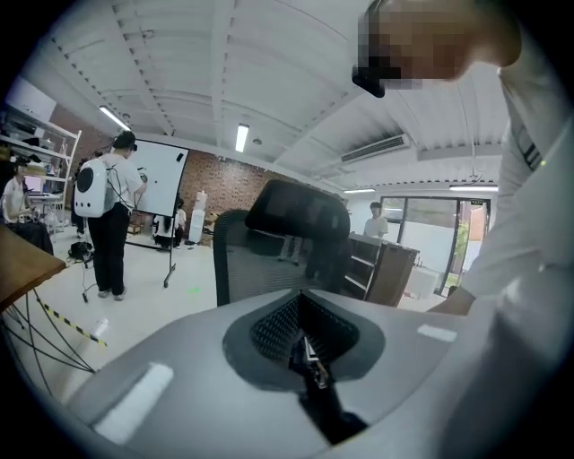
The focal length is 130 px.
Operator: Compared with point 222,341, is point 252,302 farther from the camera?
Robot: Yes.
Operator: Under 1 inch from the camera, point 334,331?
Robot: No.
Operator: From where this photo was taken, how far away is point 319,303? A rough figure will do.
Robot: 3 inches.
Operator: Estimate the distance between the camera and point 263,310. A rough figure will do.
Robot: 3 inches.
Operator: Estimate the distance between the camera and point 279,334. A rough figure will do.
Robot: 3 inches.
Operator: i need the depth for point 251,303
A rough figure will do.
Robot: 3 inches.
